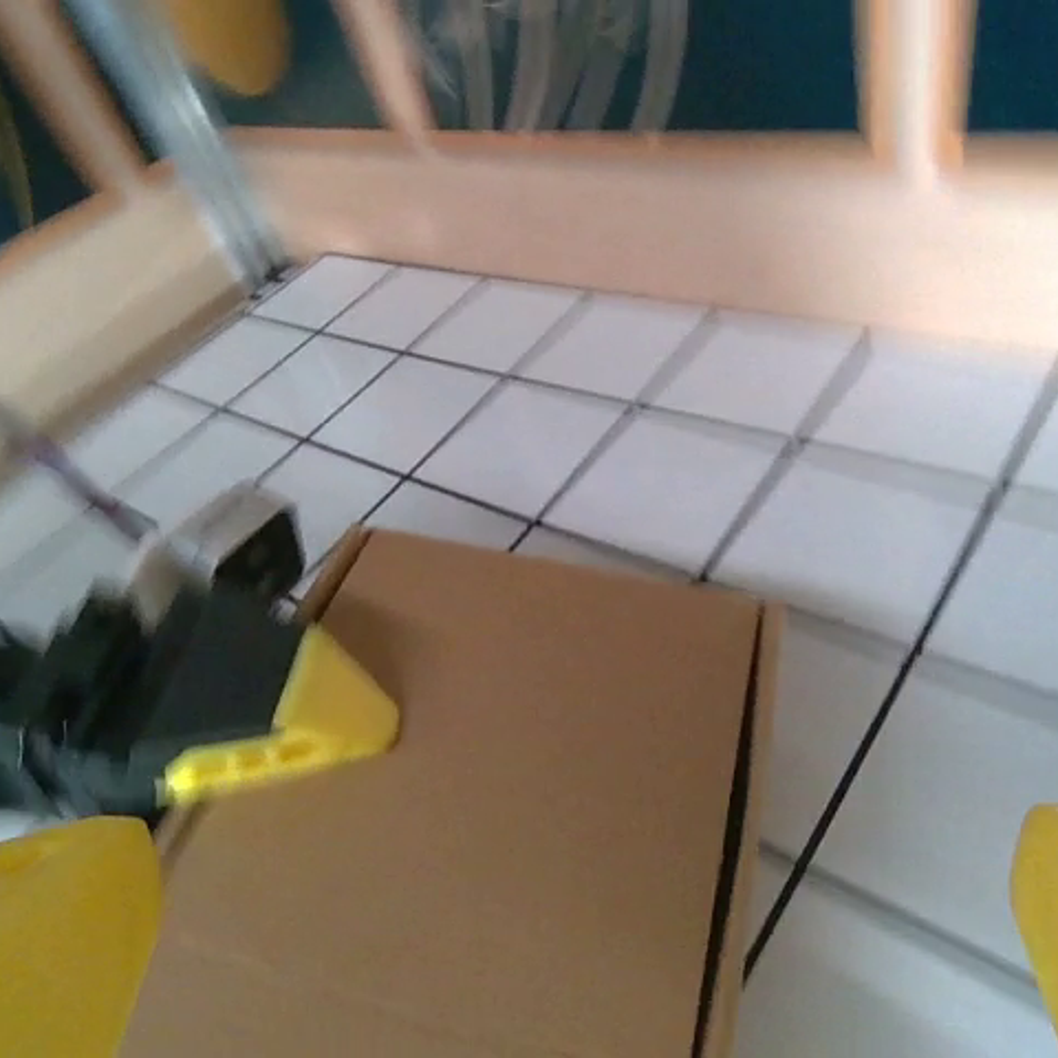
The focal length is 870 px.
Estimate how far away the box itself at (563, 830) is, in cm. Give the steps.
Real size ≈ 14.1 cm
Edges: (248, 793), (754, 853)
Size in pixels = √((754 − 248)² + (853 − 793)²) = 510 px
Distance from the camera = focal length × real size ÷ size in pixels = 870 × 14.1 ÷ 510 = 24.1 cm
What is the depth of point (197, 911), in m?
0.224
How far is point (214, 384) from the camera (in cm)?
66.0
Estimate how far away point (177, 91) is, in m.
0.715
